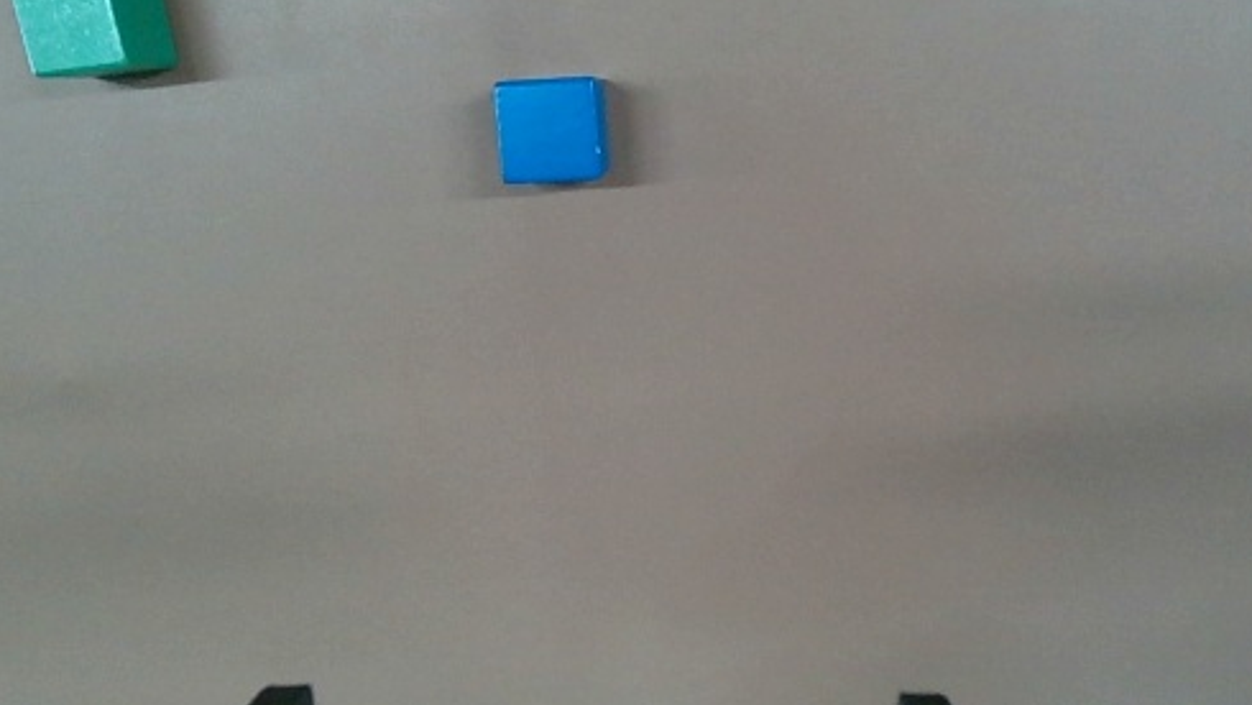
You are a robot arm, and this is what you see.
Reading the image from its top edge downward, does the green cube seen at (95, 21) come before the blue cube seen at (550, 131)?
yes
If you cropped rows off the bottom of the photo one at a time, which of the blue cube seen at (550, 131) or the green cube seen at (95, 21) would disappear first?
the blue cube
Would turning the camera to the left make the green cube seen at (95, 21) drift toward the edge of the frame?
no
